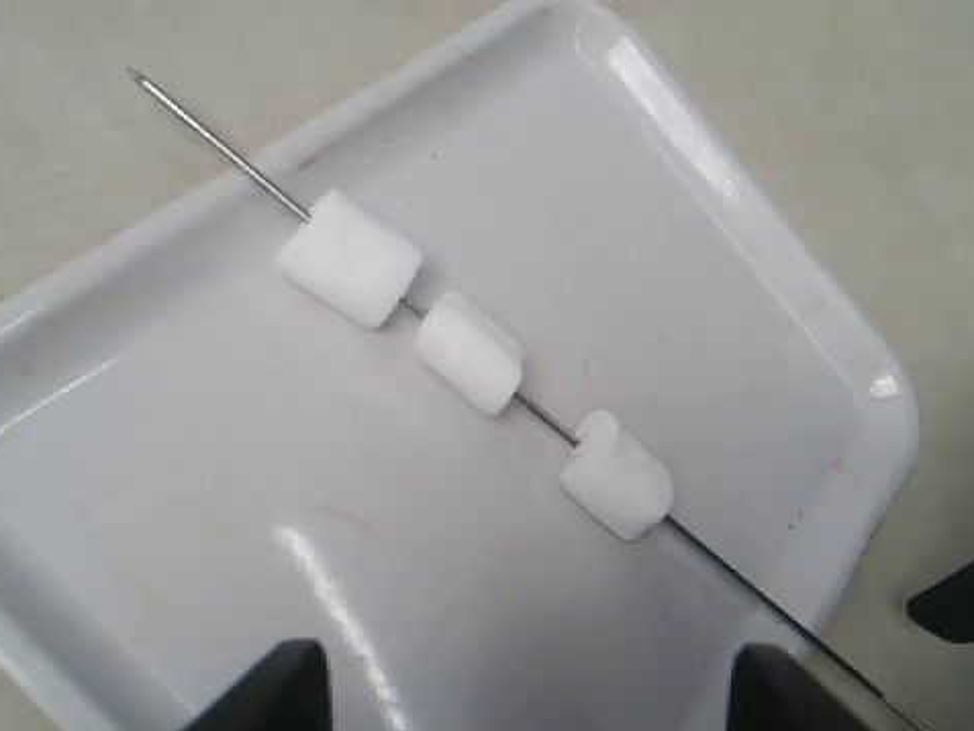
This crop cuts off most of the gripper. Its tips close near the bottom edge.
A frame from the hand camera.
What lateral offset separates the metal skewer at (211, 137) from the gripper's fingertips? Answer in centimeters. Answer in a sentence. Compared with the fingertips, the metal skewer at (211, 137) sits off to the side by 7.9 centimeters to the left.
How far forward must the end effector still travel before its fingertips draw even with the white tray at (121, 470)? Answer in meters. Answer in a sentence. The forward distance from the fingertips along the approach axis to the white tray at (121, 470) is 0.096 meters.
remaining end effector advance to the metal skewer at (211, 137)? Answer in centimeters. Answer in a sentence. Looking down the gripper's axis, the fingertips are behind the metal skewer at (211, 137) by 15.8 centimeters.
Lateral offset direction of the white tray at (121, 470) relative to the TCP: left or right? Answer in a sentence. Relative to my fingers, the white tray at (121, 470) is on my left.
